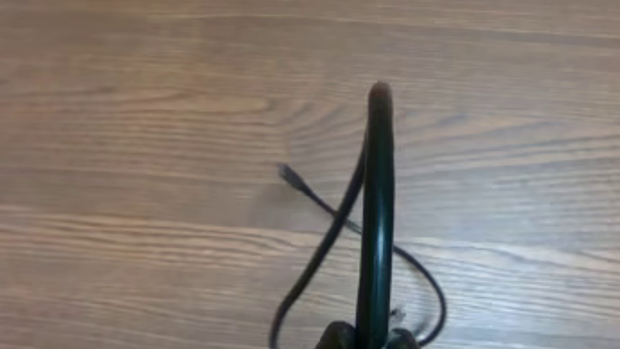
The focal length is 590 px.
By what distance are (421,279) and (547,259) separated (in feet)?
0.367

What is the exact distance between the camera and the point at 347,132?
1.782ft

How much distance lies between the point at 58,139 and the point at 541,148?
44.8 centimetres

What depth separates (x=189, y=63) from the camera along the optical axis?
578 mm

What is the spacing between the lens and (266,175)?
0.539 metres

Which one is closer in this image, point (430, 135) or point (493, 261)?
point (493, 261)

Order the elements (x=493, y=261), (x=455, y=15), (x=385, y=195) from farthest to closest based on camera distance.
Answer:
(x=455, y=15), (x=493, y=261), (x=385, y=195)

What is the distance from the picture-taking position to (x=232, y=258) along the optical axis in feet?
1.707

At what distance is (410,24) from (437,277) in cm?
24.9

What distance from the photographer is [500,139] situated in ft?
1.730

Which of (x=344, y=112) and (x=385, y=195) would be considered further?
(x=344, y=112)

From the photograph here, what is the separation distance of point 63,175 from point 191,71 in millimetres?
148

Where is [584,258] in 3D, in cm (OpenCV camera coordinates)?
(24.1, 7.3, 49.0)

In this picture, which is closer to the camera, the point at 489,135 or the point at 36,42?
the point at 489,135

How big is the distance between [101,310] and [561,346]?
15.23 inches

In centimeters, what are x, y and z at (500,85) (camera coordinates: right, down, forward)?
(18.4, -8.6, 54.3)

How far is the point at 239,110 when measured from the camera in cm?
56.0

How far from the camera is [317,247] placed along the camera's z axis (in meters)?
0.516

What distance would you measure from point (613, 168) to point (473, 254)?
156mm

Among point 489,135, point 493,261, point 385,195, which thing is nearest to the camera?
point 385,195

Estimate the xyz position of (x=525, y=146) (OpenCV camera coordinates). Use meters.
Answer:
(0.200, -0.026, 0.523)

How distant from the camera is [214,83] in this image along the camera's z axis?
570 millimetres

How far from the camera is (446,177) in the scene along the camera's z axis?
522 mm
